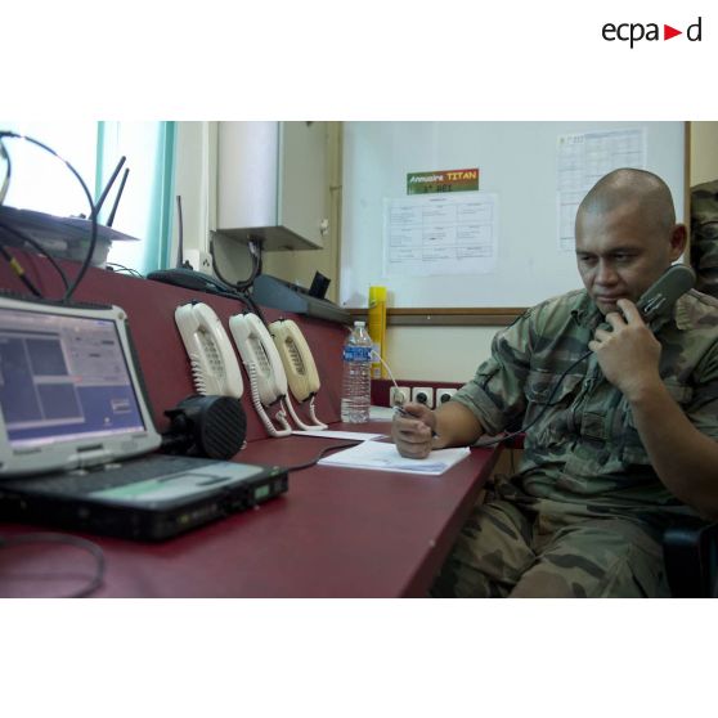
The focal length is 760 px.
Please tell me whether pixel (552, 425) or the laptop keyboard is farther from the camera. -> pixel (552, 425)
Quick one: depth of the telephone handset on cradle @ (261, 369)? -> 4.9 feet
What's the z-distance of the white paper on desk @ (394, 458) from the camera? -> 4.2 feet
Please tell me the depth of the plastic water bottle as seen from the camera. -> 6.5 feet
